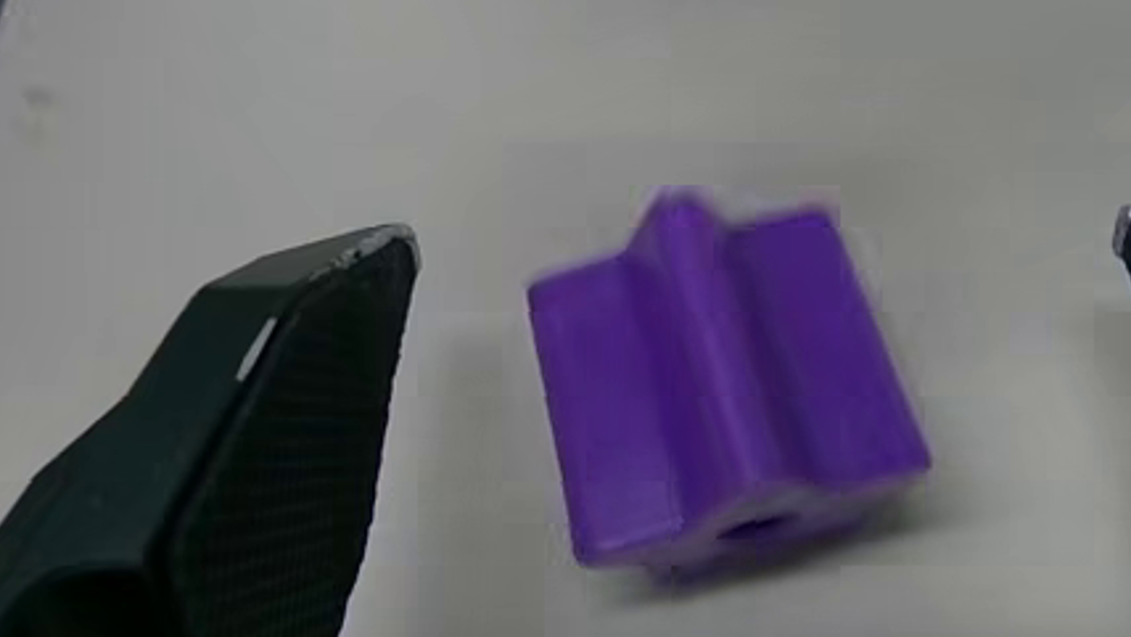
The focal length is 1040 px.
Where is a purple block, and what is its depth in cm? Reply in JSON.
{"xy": [733, 421], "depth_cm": 9.3}
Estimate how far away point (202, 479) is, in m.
0.061
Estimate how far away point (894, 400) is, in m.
0.100
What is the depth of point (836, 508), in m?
0.099
